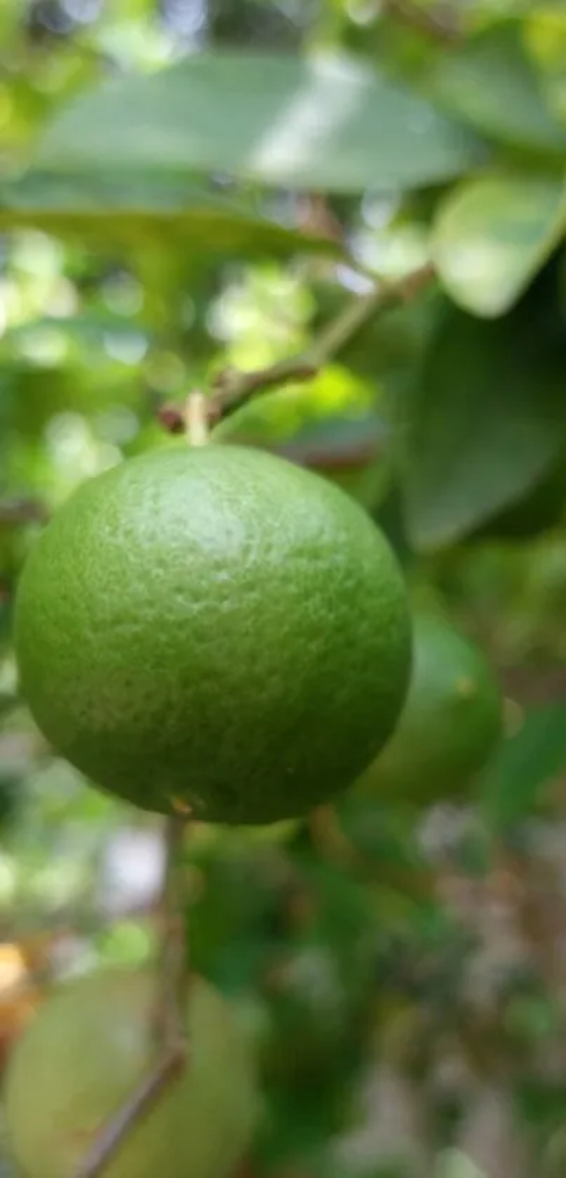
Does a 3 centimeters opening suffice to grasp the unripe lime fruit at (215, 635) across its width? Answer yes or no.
No
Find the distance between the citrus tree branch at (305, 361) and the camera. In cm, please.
About 33.6 centimeters
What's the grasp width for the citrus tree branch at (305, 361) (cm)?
About 0.4 centimeters
